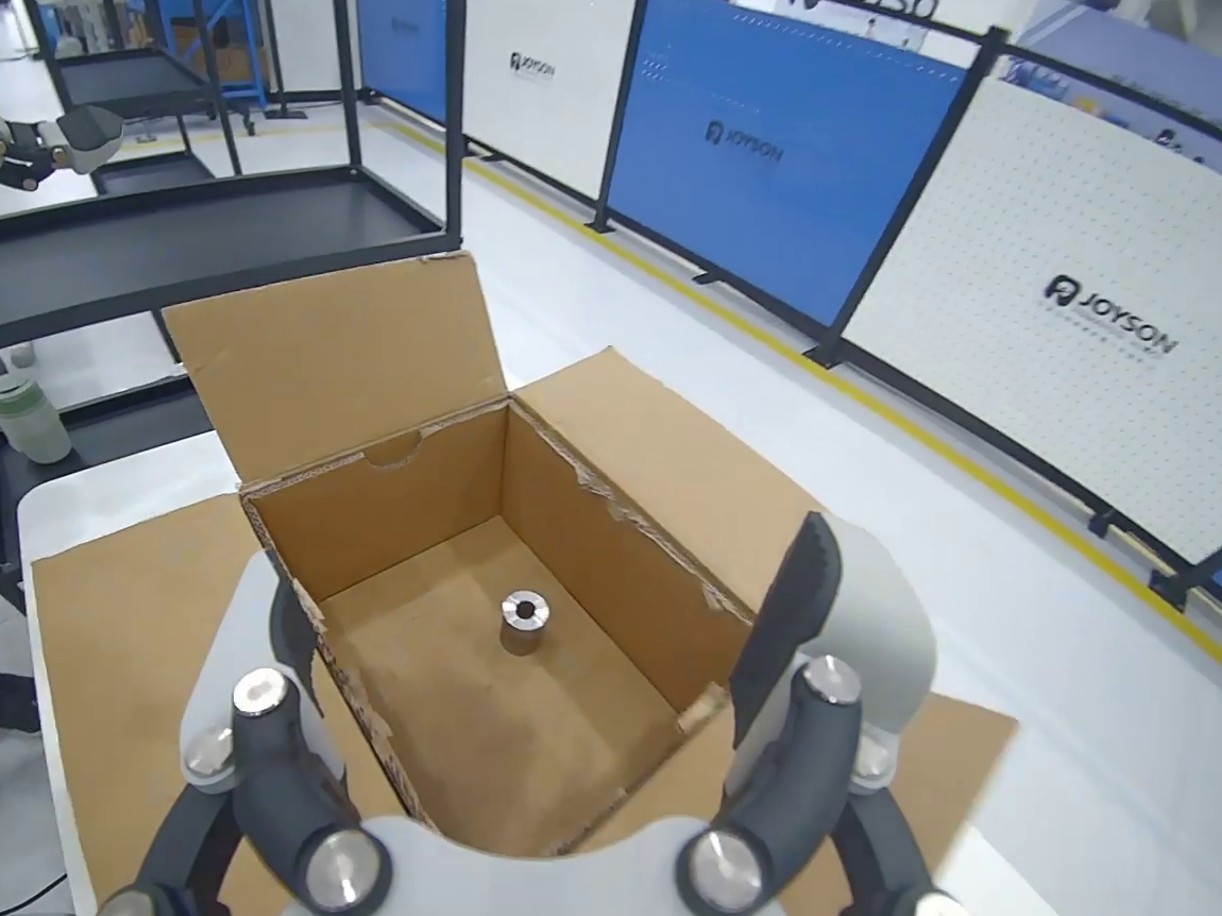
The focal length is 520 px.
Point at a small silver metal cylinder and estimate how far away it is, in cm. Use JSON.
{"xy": [524, 609], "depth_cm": 44.7}
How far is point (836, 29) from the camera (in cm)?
167.1
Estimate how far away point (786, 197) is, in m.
2.075
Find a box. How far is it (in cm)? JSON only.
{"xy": [410, 488], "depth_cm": 45.1}
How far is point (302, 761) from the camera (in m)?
0.075
